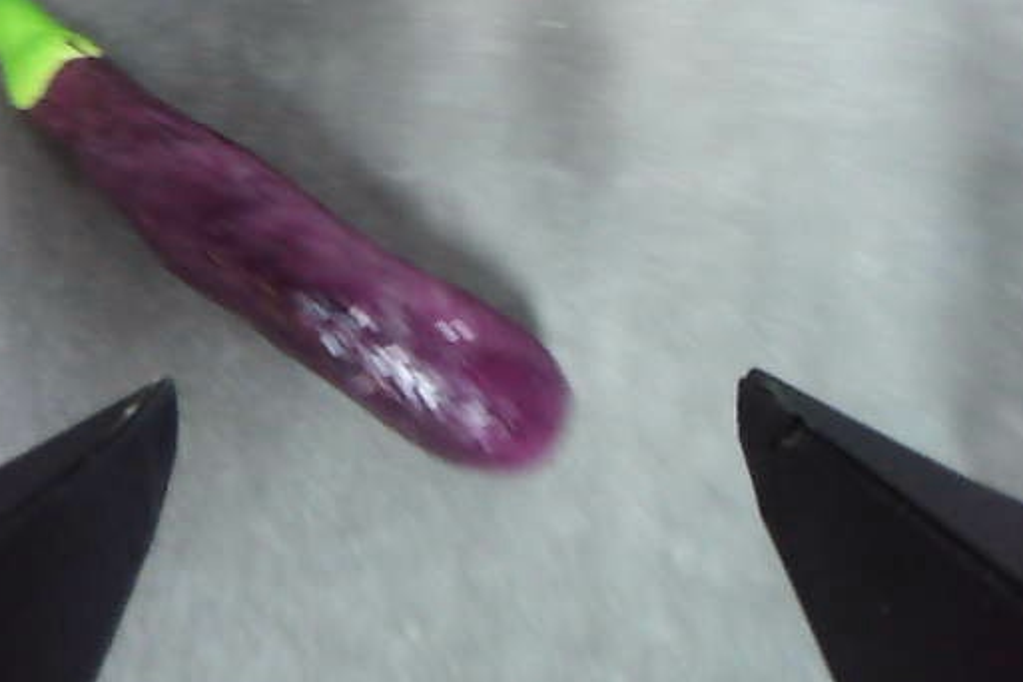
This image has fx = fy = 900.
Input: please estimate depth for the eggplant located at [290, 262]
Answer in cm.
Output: 20.6cm
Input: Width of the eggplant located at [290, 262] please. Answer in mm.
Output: 33mm
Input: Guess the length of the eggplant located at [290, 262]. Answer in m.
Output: 0.156m
